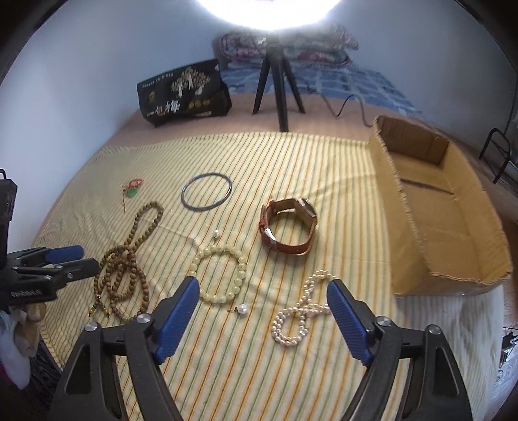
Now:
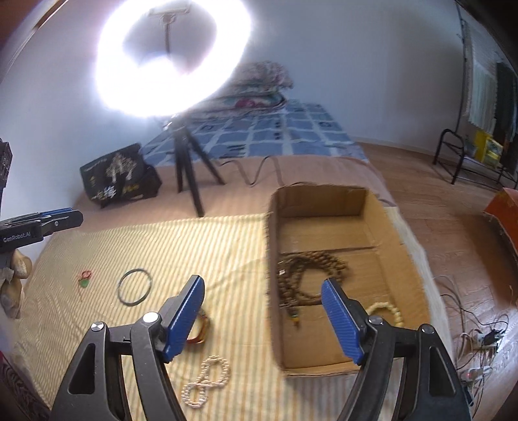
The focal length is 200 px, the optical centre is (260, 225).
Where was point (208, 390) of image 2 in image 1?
[311, 318]
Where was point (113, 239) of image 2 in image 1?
[175, 149]
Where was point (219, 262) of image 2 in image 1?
[318, 172]
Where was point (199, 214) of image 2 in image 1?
[285, 131]
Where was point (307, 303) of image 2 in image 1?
hidden
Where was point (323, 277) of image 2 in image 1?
[420, 205]
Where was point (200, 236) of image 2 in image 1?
[291, 148]
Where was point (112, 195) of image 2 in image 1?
[175, 109]
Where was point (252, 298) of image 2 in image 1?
[359, 211]
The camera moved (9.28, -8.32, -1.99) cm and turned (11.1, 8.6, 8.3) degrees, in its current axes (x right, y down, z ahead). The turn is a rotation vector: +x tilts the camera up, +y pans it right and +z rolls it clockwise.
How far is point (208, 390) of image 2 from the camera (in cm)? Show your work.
Match in image 1: (311, 318)
Lens distortion: too large to triangulate
Depth ≈ 16.2 cm
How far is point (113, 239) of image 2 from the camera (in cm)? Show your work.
Match in image 1: (175, 149)
Lens distortion: too large to triangulate
Depth ≈ 34.6 cm
